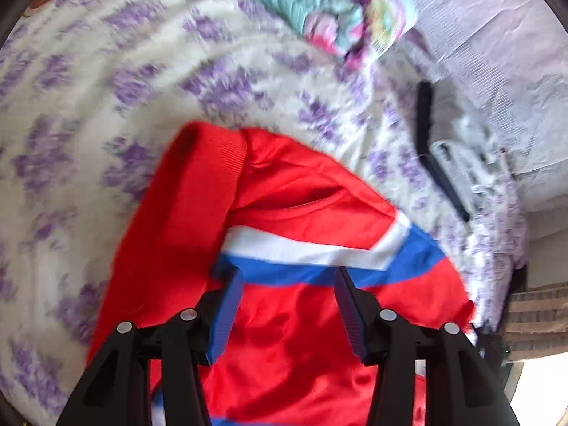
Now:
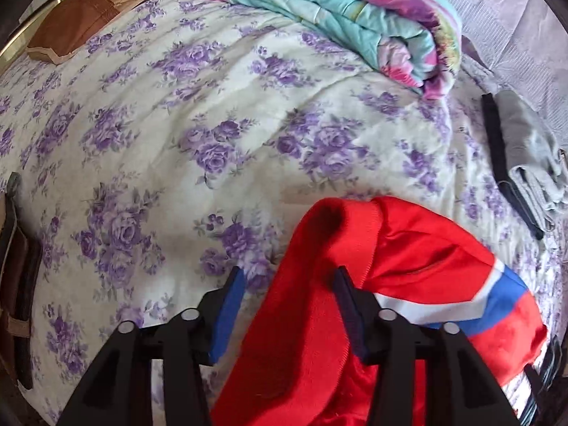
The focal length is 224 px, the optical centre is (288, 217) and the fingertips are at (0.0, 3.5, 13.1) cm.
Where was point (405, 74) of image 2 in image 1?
[327, 42]
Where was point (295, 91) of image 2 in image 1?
[213, 45]
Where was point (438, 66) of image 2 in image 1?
[363, 38]
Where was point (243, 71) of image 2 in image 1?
[174, 27]
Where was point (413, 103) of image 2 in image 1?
[329, 67]
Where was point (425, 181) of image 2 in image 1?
[321, 129]
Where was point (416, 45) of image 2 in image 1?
[345, 18]
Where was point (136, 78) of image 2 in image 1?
[87, 29]
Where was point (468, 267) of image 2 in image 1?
[360, 213]
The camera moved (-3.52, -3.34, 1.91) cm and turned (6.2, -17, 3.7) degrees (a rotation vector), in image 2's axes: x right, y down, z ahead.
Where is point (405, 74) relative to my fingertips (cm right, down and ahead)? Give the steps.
Same point in image 1: (327, 42)
Lens distortion: too large to triangulate
Estimated depth ≈ 18.8 cm
Right of the camera ≈ 13.2 cm
Down from the camera ≈ -16.1 cm
Offset = (right, down, depth) − fingertips = (13.2, -16.1, 18.8) − (0.0, 3.5, 13.1) = (13.2, -19.6, 5.7) cm
Would closing now pinch that exact spot? no
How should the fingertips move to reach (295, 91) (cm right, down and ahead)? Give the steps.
Same point in image 1: (213, 45)
Lens distortion: too large to triangulate
Estimated depth ≈ 16.6 cm
Right of the camera ≈ 0.6 cm
Down from the camera ≈ -10.5 cm
Offset = (right, down, depth) − fingertips = (0.6, -10.5, 16.6) − (0.0, 3.5, 13.1) = (0.6, -14.0, 3.5) cm
Would closing now pinch that exact spot? no
